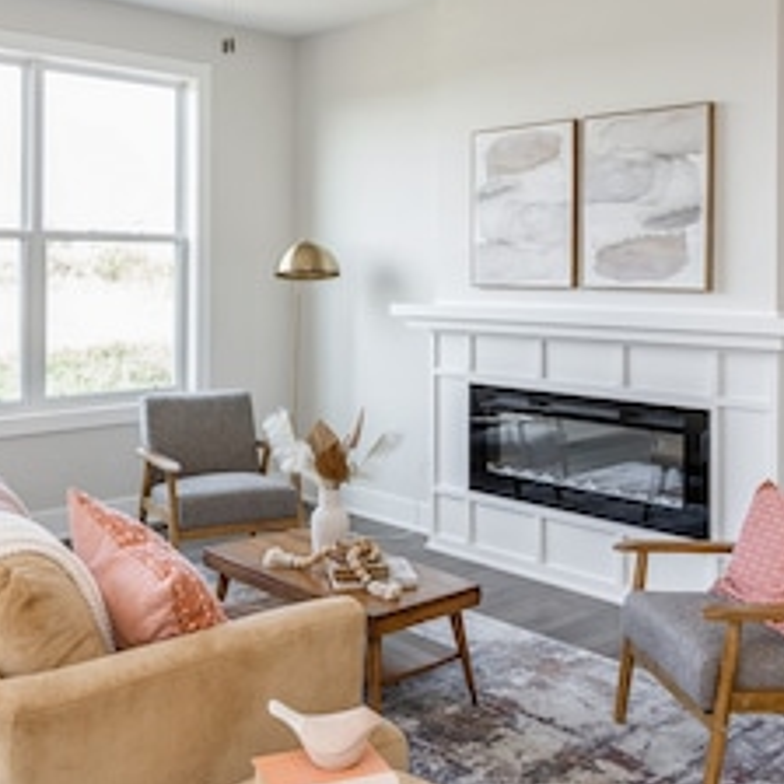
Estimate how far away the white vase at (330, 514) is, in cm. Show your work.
Edges: (327, 482), (330, 550)
Real span ~ 23.0 cm
Span in pixels = sqrt((330 - 327)**2 + (550 - 482)**2) = 68 px
Focal length ~ 1000 px
Distance = focal length * real span / span in pixels = 1000 * 23.0 / 68 = 338.2 cm
